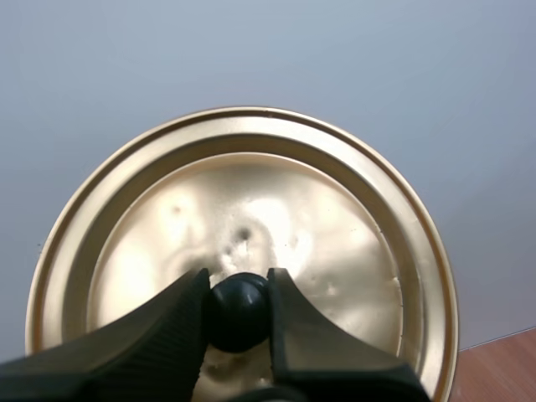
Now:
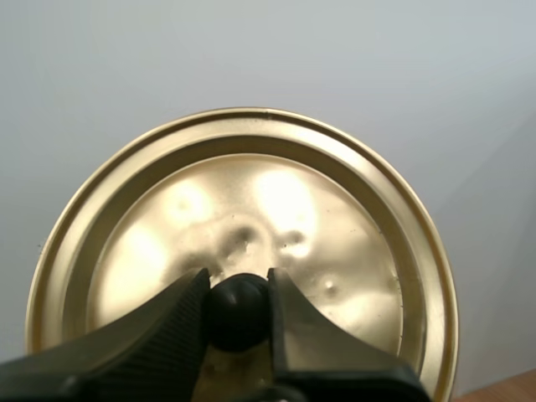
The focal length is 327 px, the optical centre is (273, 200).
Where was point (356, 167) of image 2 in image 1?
moved
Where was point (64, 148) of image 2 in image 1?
[57, 32]
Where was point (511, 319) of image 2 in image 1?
out of view
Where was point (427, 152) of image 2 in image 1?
out of view
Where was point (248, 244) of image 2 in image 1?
moved
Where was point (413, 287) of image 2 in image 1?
moved
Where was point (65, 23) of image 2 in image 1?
out of view
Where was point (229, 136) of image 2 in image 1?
moved
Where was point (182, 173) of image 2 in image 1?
moved
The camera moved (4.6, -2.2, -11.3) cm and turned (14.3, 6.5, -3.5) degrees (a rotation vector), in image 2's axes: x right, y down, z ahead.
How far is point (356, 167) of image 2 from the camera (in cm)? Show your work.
In image 1: it moved, so can't triangulate
Depth ≈ 14.4 cm
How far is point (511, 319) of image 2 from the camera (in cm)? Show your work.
In image 1: out of view, so can't triangulate
Depth ≈ 65.7 cm
